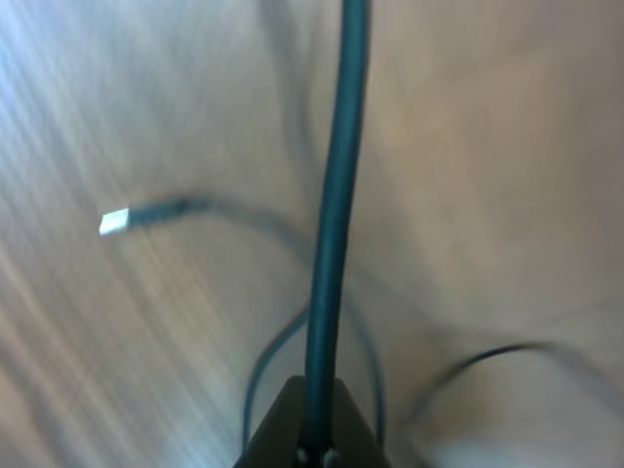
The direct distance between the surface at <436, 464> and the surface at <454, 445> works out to 19 millimeters.
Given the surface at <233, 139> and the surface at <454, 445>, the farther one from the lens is the surface at <454, 445>.
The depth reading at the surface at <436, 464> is 340 millimeters.
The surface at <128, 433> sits 303 millimeters from the camera.
